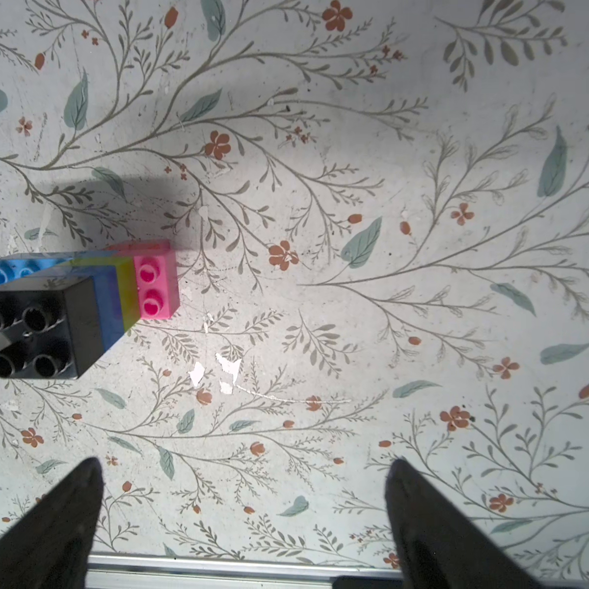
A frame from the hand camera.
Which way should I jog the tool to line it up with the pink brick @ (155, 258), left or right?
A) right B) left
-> B) left
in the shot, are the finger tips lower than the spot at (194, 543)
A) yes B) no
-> B) no
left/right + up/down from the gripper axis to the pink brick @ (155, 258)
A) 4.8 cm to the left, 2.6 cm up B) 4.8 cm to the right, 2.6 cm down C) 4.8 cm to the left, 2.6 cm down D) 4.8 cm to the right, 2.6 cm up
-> A) 4.8 cm to the left, 2.6 cm up
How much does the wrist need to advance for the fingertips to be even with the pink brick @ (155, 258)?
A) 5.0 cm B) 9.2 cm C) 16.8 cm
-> B) 9.2 cm
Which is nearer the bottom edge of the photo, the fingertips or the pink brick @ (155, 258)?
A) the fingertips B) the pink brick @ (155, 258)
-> A) the fingertips
